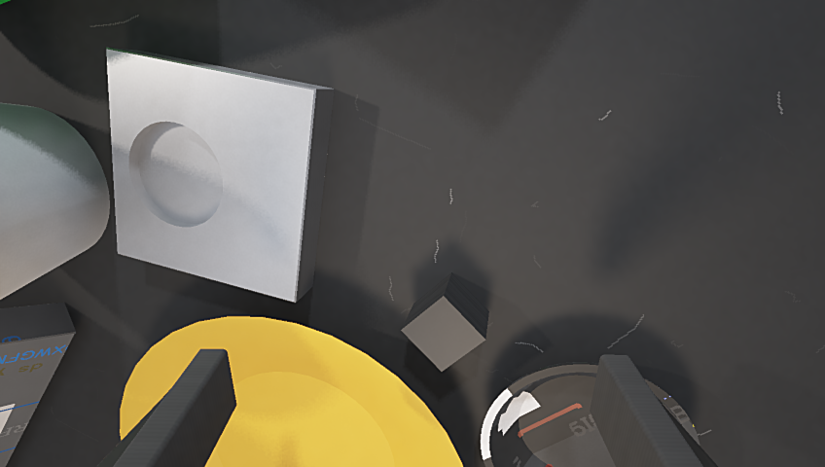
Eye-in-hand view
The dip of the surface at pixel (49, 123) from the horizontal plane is 81°.
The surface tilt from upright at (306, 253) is 0°.
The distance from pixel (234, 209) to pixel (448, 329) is 3 inches.
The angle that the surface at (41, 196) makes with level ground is 82°.
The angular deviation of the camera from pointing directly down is 22°.
